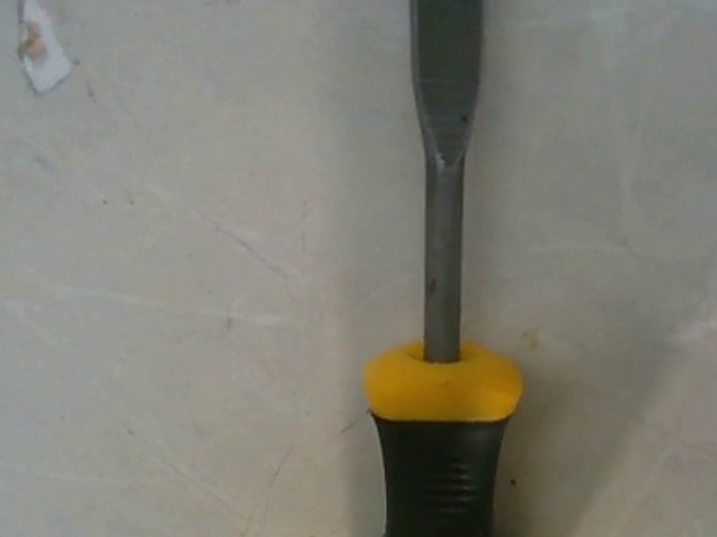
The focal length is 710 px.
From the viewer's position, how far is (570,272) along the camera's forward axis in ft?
0.26

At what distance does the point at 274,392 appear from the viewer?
0.09 m

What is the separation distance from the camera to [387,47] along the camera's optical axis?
7.6cm

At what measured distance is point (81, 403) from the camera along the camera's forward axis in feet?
0.30

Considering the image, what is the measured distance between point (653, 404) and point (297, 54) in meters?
0.06

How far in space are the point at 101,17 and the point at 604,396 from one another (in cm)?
7.0

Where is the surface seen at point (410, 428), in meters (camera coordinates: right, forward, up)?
(0.006, 0.074, -0.017)

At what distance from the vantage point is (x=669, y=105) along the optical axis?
0.07m

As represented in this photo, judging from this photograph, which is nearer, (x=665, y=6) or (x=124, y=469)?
(x=665, y=6)

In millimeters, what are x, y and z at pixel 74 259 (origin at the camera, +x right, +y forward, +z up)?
(-33, 87, 1)

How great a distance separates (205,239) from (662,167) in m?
0.05

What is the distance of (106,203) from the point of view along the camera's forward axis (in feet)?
0.28

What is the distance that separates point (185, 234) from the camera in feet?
0.28

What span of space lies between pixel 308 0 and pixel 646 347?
0.174 feet

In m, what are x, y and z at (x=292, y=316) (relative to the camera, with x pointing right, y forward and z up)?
(-0.008, 0.084, -0.006)

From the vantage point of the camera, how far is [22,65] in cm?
8.2

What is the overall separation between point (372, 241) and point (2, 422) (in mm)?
54

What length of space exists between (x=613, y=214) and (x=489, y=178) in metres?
0.01

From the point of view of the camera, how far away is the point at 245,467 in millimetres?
90
